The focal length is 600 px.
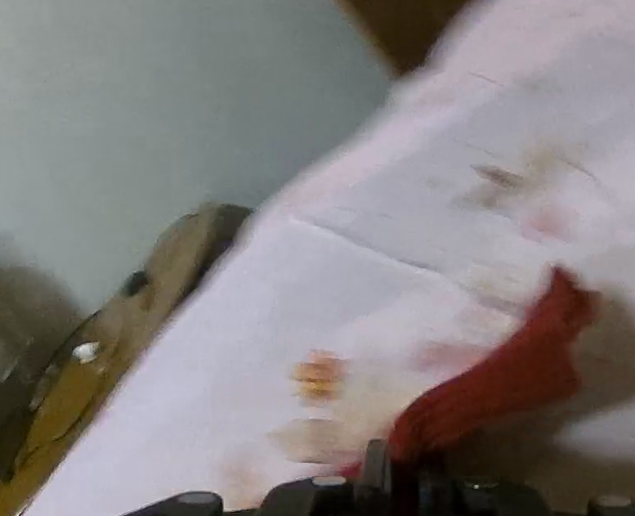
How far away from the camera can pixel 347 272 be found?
0.33m

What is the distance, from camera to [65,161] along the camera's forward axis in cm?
105.6

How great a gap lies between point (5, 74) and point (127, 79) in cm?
23.6

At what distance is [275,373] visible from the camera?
12.00 inches

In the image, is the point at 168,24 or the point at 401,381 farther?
the point at 168,24

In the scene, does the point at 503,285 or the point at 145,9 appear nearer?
the point at 503,285

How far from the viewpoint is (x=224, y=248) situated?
985 millimetres

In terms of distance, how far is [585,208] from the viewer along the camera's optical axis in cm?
22.8

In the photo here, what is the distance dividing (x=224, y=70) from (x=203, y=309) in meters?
0.78

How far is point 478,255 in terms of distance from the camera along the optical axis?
25.7 cm

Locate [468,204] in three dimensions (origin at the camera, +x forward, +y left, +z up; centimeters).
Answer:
(29.1, -7.3, 2.7)

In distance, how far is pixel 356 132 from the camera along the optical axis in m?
1.23

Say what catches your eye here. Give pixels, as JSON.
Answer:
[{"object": "sleeve cuff", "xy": [503, 366]}]

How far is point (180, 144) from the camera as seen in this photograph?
3.680ft

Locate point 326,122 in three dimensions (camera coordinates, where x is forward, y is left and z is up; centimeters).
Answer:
(120.5, -1.4, 27.1)

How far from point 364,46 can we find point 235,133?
1.025 ft

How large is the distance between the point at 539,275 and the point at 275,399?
139 mm

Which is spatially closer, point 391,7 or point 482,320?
point 482,320
